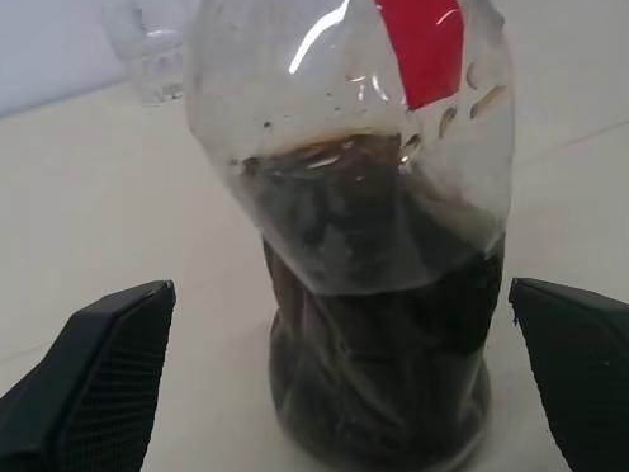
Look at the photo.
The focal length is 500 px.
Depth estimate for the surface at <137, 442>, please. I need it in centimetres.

Around 7.7 centimetres.

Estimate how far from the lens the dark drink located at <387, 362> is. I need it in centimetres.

9.7 centimetres.

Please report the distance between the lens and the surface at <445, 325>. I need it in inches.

Estimated at 3.7 inches.

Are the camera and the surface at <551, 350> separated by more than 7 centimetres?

yes

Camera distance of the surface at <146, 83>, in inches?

Maybe 17.1 inches.

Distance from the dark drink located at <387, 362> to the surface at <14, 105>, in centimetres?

Around 49.9 centimetres, point to point.

